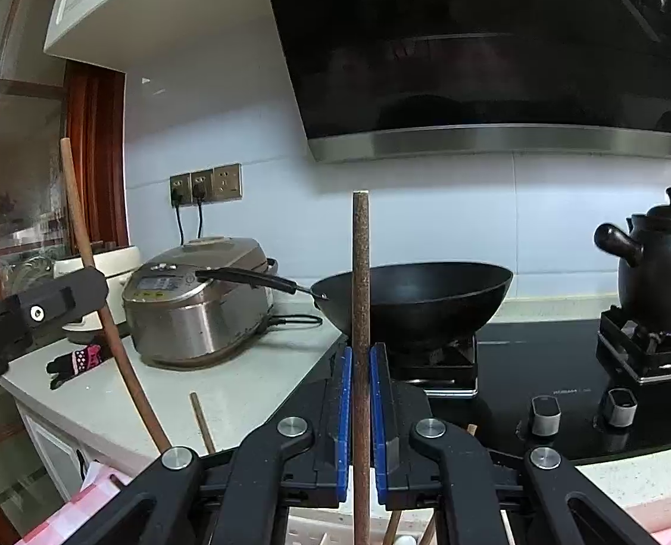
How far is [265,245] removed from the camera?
3.073 feet

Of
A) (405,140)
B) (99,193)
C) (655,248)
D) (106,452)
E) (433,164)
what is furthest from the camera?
(99,193)

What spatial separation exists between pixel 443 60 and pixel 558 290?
0.559 meters

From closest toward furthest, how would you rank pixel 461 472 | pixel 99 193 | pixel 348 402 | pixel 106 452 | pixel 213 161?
pixel 461 472, pixel 348 402, pixel 106 452, pixel 213 161, pixel 99 193

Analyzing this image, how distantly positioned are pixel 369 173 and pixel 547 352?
0.540 meters

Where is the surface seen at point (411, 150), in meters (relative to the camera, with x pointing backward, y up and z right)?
(-0.712, 0.250, 0.153)

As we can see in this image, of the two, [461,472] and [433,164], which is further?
[433,164]

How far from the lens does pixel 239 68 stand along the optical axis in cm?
86.7

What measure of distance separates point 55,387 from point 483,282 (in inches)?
32.28

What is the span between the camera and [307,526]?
0.228 meters

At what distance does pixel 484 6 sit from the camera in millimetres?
466

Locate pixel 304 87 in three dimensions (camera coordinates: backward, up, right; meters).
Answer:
(-0.650, 0.359, -0.065)

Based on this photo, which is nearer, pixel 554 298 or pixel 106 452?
pixel 106 452

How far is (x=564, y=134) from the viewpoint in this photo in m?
0.582

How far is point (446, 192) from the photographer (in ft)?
2.541

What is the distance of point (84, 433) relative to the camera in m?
0.429

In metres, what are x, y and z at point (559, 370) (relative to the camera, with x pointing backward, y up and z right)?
(-0.475, -0.154, 0.342)

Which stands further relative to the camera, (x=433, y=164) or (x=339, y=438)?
(x=433, y=164)

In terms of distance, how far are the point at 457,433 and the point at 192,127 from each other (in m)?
1.074

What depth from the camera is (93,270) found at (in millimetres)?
131

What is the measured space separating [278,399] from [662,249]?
0.611m

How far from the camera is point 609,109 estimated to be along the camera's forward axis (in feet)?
1.659

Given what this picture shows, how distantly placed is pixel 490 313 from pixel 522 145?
399mm
